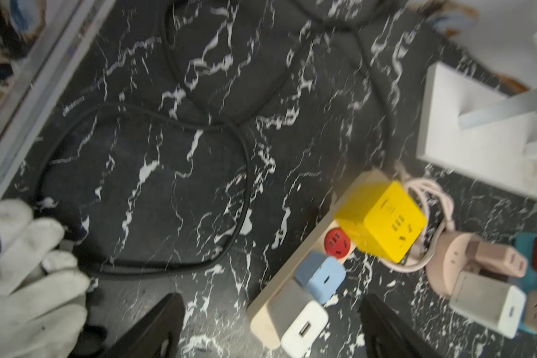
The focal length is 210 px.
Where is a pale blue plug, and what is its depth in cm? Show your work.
Location: (320, 272)
Edges: (307, 290), (334, 257)
Apparent size = sqrt((334 - 307)^2 + (290 - 257)^2) = 43 px
Actual size ≈ 4.1 cm
Distance from the camera = focal length * actual size / apparent size = 210 * 4.1 / 43 = 20.0 cm
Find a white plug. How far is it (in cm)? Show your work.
Location: (488, 300)
Edges: (480, 324), (496, 280)
Apparent size = sqrt((496 - 480)^2 + (324 - 280)^2) = 47 px
Actual size ≈ 5.5 cm
Distance from the camera = focal length * actual size / apparent size = 210 * 5.5 / 47 = 24.6 cm
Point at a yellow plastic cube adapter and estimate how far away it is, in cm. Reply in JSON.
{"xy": [381, 218], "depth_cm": 21.0}
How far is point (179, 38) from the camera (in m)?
0.27
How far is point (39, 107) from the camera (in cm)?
23.1
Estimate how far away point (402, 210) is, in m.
0.21
